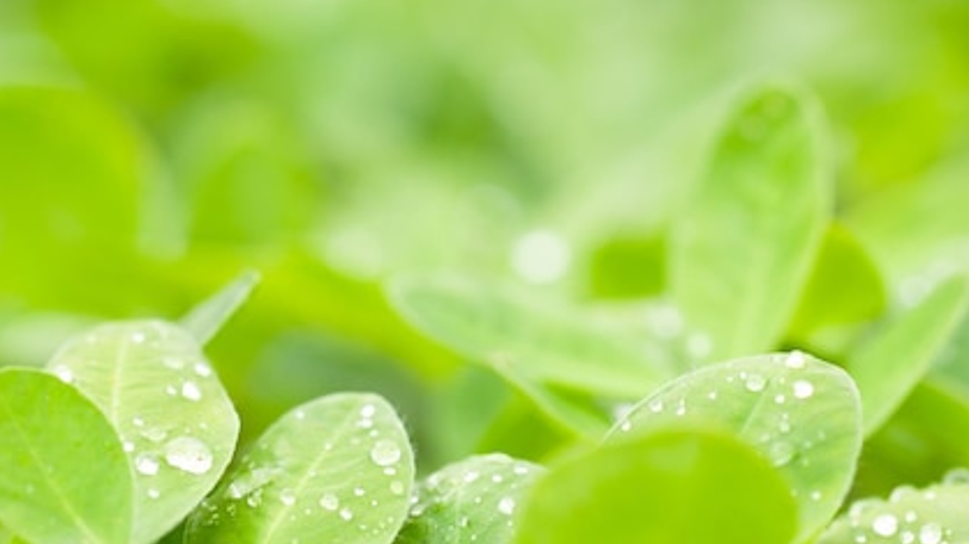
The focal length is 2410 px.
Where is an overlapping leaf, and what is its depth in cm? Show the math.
Location: (773, 422)
Endpoints: (674, 380), (856, 459)
Size in the image = √((856 − 674)² + (459 − 380)²) = 198 px
True size ≈ 1.4 cm
Depth = focal length × true size / size in the image = 2410 × 1.4 / 198 = 17.0 cm
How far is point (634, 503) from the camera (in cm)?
14.8
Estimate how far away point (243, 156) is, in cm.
26.2
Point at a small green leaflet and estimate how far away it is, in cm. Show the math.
Location: (752, 223)
Endpoints: (715, 357), (789, 89)
Size in the image = √((789 − 715)² + (357 − 89)²) = 278 px
True size ≈ 2.4 cm
Depth = focal length × true size / size in the image = 2410 × 2.4 / 278 = 20.8 cm
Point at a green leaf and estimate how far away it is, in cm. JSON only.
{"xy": [926, 524], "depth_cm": 16.6}
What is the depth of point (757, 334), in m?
0.196
